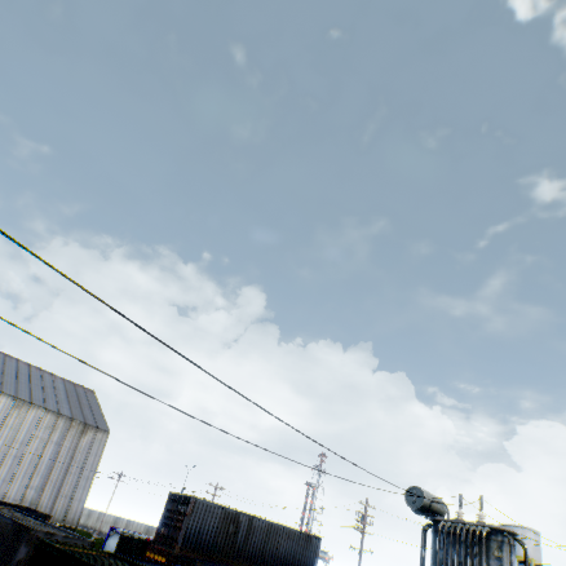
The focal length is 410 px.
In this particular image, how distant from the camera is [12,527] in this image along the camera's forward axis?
16372mm

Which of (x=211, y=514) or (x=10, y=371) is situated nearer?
(x=211, y=514)

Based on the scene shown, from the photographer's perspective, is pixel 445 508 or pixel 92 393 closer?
pixel 445 508

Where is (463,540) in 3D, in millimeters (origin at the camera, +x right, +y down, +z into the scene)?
(5697, 8184, 12403)

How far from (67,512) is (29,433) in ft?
27.9

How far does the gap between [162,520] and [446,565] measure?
17988 millimetres

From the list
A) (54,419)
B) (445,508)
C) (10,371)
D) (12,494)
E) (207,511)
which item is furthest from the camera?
(10,371)

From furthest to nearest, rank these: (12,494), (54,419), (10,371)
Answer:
(10,371), (54,419), (12,494)

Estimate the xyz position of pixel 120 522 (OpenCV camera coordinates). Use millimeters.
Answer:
(-26243, 39173, 64889)

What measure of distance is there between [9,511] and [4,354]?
33.0 m

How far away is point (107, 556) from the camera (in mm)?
13225

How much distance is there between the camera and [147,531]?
58741 millimetres

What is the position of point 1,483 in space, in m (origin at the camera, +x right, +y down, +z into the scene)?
(-25.09, 18.14, 36.20)

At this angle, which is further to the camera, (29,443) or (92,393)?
(92,393)

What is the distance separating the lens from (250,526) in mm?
25816

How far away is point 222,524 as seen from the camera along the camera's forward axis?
80.5ft

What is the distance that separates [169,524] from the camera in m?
23.7

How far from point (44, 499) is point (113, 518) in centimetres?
3549

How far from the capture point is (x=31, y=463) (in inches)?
1519

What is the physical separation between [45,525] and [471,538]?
62.5ft

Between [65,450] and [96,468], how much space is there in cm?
377

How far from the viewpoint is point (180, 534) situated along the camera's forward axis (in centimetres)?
2251

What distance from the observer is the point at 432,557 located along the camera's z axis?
13.3 m
